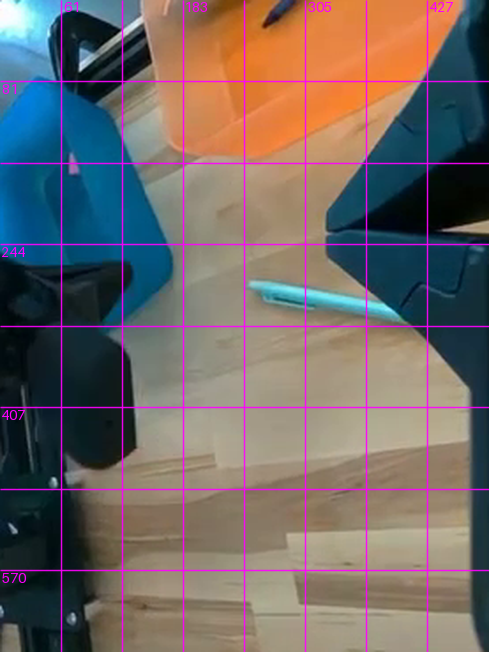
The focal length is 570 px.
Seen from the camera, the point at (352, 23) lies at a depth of 34 centimeters.
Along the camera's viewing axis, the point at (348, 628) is 36 centimeters out.
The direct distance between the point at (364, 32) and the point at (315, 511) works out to 30 centimeters.
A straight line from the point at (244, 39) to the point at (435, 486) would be 32 centimeters long.
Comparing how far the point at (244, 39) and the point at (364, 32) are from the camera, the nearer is the point at (364, 32).
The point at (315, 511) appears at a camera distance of 37 centimeters.
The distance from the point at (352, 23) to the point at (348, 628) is 37 centimeters.
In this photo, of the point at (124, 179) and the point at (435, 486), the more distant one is the point at (124, 179).
